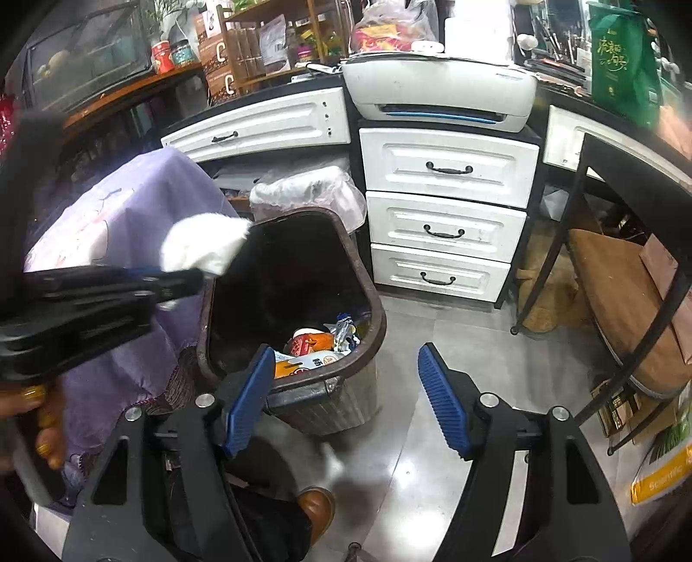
From the viewpoint of this photo, the bin @ x=376, y=320 is 10.1 in away.
As the crow flies, the tissue @ x=203, y=247 to the brown shoe @ x=318, y=506 is 25.1 in.
Between point x=520, y=469 and the tissue @ x=203, y=247, the one closer to the camera is the tissue @ x=203, y=247.
Compared with point x=469, y=407, the brown shoe @ x=318, y=506 is farther from the lens by 15.2 in.
Point x=489, y=147 is at a depth of 18.7 in.
Point x=495, y=152 sits 18.8 in from the camera.
In this image, the depth of point x=452, y=199 is roughly 24.0 in.
From the look of it, point x=347, y=132 is 22.6 in from the camera.
